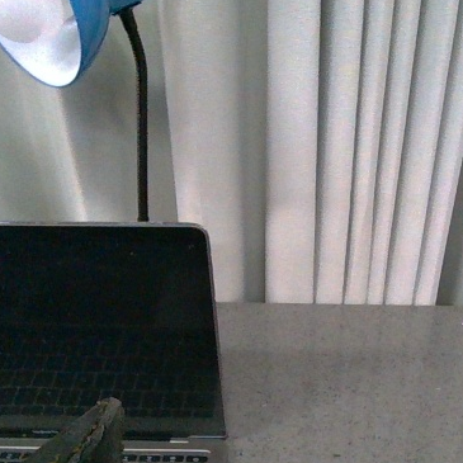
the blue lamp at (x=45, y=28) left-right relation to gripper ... Left.
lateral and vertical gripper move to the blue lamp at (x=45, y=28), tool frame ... Left: 17.8cm and up: 5.9cm.
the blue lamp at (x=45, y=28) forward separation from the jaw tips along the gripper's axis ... 33.3cm.
